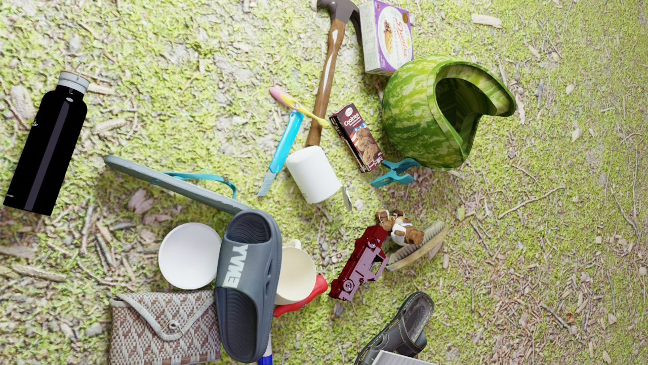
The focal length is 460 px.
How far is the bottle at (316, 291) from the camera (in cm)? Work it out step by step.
Opposite edges: (277, 317), (325, 279)
Actual span across the view ≈ 11.9 cm
Span in the image = √((325 − 277)² + (317 − 279)²) = 61 px
Distance = focal length × actual span / span in the image = 460 × 11.9 / 61 = 89.7 cm
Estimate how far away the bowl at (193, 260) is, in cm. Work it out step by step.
Opposite edges: (191, 222), (191, 289)
Actual span across the view ≈ 11.4 cm
Span in the image = 289 − 222 = 67 px
Distance = focal length × actual span / span in the image = 460 × 11.4 / 67 = 78.3 cm
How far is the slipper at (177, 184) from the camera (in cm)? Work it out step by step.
Opposite edges: (104, 158), (244, 210)
Actual span across the view ≈ 24.7 cm
Span in the image = √((244 − 104)² + (210 − 158)²) = 149 px
Distance = focal length × actual span / span in the image = 460 × 24.7 / 149 = 76.3 cm
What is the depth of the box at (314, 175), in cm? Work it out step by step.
Opposite edges: (310, 146), (350, 213)
Actual span across the view ≈ 15.1 cm
Span in the image = √((350 − 310)² + (213 − 146)²) = 78 px
Distance = focal length × actual span / span in the image = 460 × 15.1 / 78 = 89.1 cm
